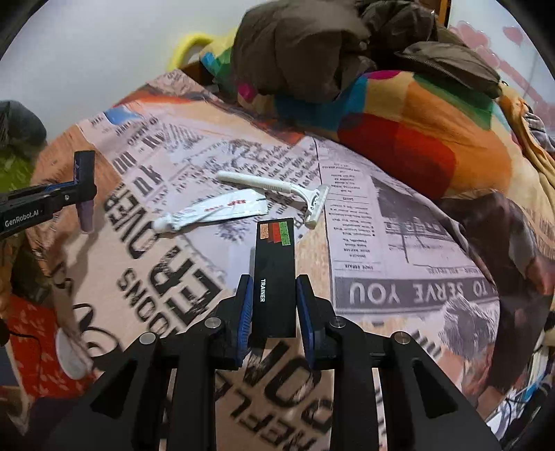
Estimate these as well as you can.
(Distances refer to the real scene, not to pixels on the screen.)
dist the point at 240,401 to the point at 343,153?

~271 millimeters

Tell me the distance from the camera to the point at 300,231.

~171 millimeters

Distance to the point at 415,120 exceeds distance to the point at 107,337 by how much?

~72 millimeters

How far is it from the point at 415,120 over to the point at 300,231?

~218 millimeters

